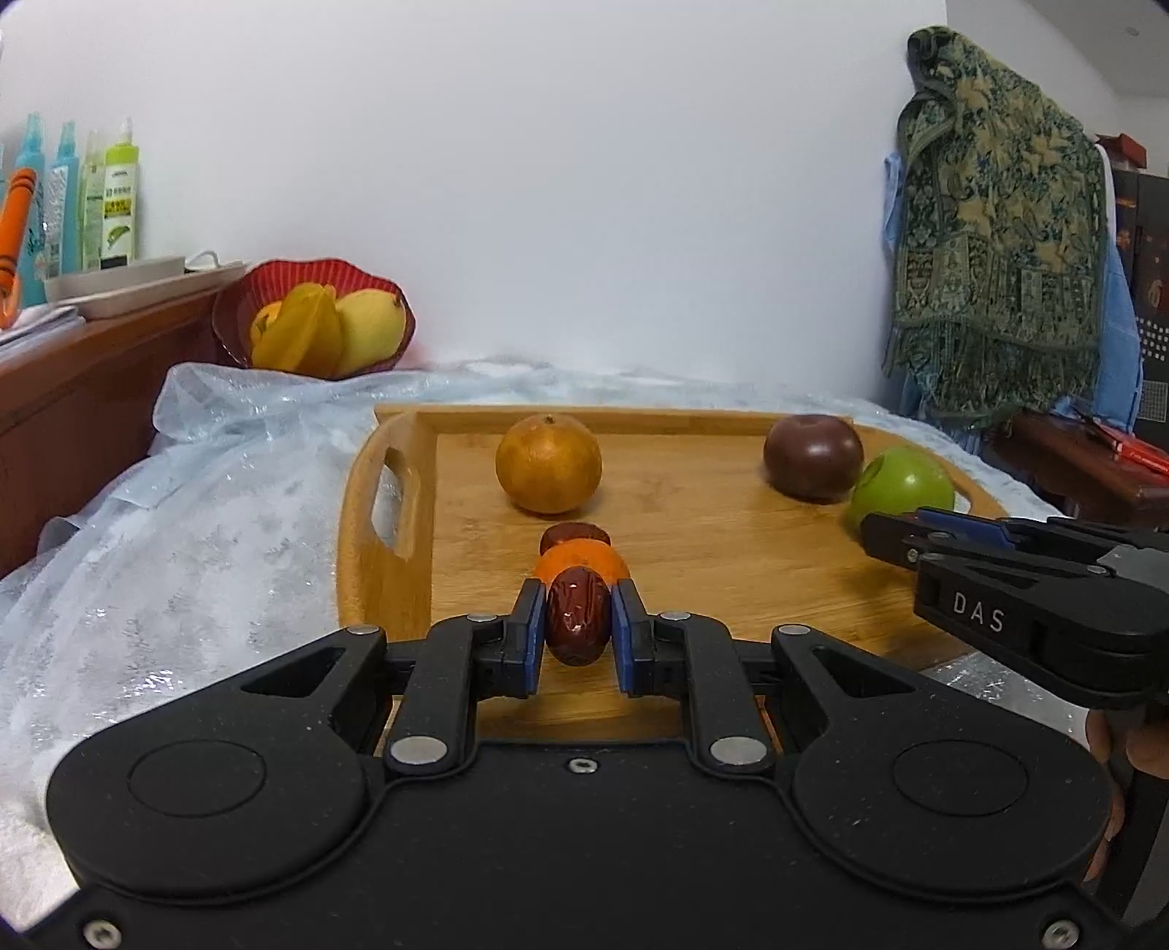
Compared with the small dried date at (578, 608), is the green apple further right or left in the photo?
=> right
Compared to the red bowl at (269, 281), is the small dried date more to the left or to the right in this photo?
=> right
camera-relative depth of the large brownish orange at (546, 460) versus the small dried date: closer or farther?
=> farther
